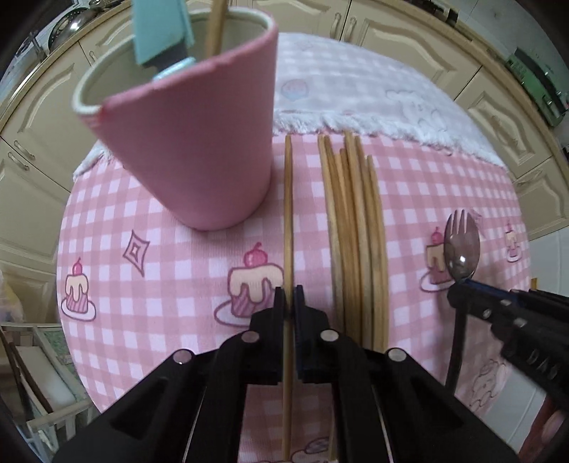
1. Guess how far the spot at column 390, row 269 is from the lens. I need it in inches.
5.6 in or so.
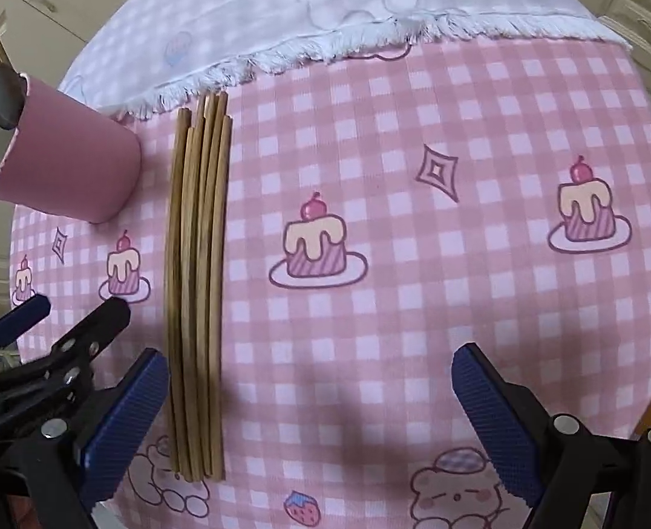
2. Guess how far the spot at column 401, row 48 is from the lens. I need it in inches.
7.8 in or so.
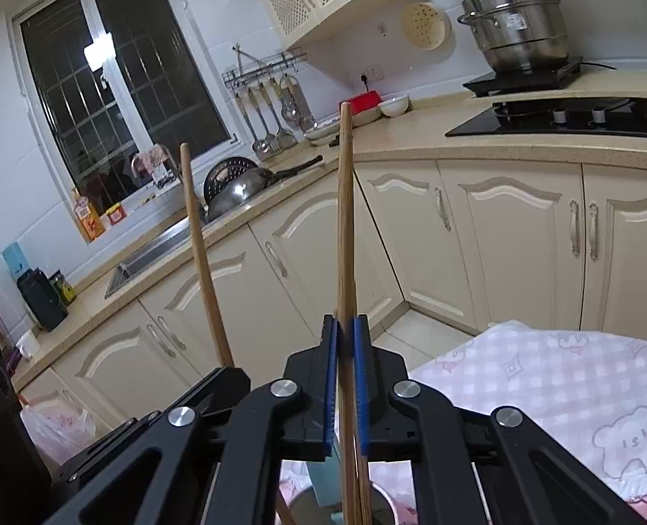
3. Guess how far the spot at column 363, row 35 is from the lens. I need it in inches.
53.9 in or so.
